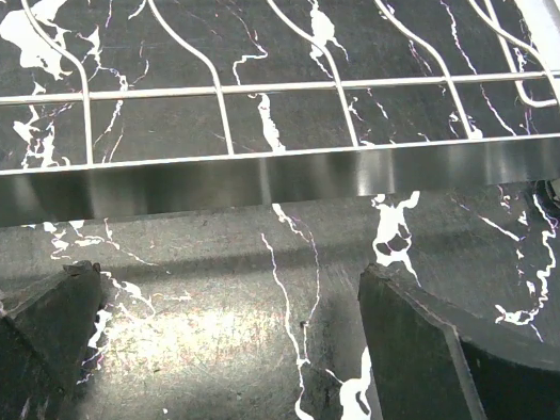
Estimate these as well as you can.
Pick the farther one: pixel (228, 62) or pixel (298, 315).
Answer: pixel (228, 62)
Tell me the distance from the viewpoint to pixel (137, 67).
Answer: 192 millimeters
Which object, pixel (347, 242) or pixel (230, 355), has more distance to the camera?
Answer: pixel (347, 242)
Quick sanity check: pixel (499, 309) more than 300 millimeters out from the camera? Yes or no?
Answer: no
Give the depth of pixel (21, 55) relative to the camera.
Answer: 183 millimeters
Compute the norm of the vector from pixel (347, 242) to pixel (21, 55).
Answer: 152 millimeters
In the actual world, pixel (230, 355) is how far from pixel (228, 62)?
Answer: 123 millimeters
